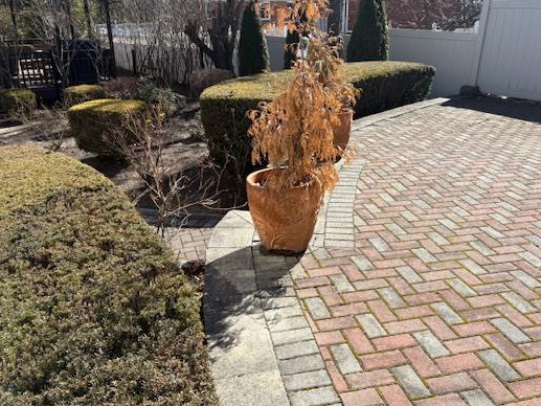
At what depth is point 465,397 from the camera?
2.40 metres

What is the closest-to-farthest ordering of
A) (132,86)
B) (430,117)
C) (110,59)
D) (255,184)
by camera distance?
1. (255,184)
2. (430,117)
3. (132,86)
4. (110,59)

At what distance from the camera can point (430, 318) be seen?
302 cm

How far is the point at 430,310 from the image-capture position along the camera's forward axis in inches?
122

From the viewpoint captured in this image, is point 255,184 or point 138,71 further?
point 138,71

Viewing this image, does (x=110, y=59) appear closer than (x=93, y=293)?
No

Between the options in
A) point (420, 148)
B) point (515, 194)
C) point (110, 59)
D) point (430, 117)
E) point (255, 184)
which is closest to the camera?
point (255, 184)

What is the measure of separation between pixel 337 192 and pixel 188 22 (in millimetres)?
9195

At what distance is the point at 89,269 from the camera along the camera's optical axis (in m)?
2.39

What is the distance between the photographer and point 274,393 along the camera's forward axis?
240 cm

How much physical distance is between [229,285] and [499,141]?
5.32 m

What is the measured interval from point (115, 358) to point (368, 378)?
4.43 feet

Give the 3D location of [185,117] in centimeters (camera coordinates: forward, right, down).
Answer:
(1052, -188, -189)

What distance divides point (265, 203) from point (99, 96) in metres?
8.32

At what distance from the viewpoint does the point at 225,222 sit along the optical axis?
4429mm

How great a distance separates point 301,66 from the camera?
11.2ft

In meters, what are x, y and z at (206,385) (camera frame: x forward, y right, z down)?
(1.87, -0.25, 0.72)

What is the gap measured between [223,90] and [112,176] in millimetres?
2226

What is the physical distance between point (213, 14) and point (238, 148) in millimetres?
8014

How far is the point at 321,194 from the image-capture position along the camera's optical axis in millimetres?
3665

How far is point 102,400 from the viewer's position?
1762 millimetres

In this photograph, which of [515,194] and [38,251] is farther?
[515,194]

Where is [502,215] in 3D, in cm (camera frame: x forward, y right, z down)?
(447, 224, 12)
